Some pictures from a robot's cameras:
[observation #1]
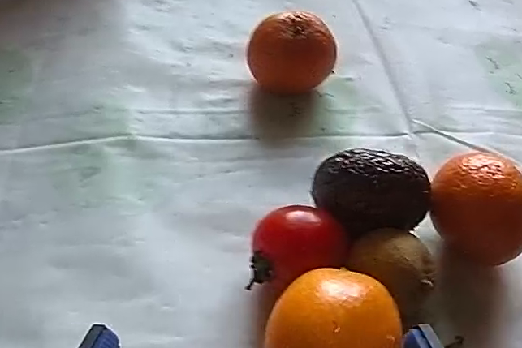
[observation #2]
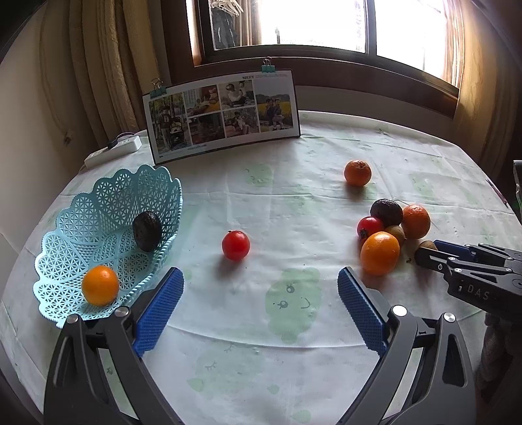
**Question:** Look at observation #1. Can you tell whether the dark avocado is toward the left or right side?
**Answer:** Right

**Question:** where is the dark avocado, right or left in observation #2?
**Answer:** Left

